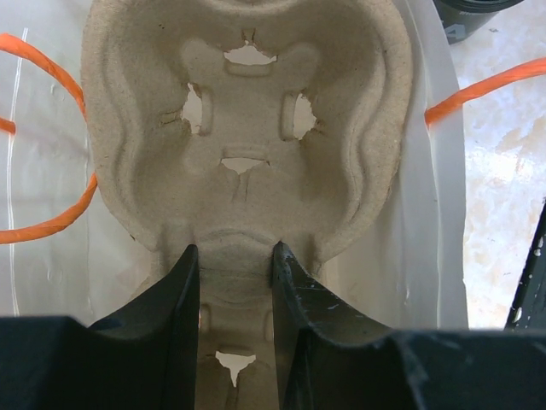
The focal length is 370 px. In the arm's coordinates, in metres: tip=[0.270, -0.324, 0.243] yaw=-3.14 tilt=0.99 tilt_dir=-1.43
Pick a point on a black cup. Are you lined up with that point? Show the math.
Black cup: pixel (467, 17)
Spot straight below the gripper: (238, 253)
Error right in the picture ≈ 0.152 m
Error up in the picture ≈ 0.183 m
Picture right, in the arm's axes = (cos(yaw), sin(yaw)) = (cos(-3.14), sin(-3.14)) = (-1.000, -0.002)
Picture up, in the arm's axes = (-sin(yaw), cos(yaw)) = (0.002, -1.000)
Move = error right × picture right + error up × picture up = 0.152 × (-1.000, -0.002) + 0.183 × (0.002, -1.000) = (-0.152, -0.183) m
New position = tip + move = (0.270, -0.324) + (-0.152, -0.183) = (0.118, -0.507) m
Length of the move = √((-0.152)² + (-0.183)²) = 0.238 m
Lined up (within 0.02 m)? 0.238 ≥ 0.02, so no
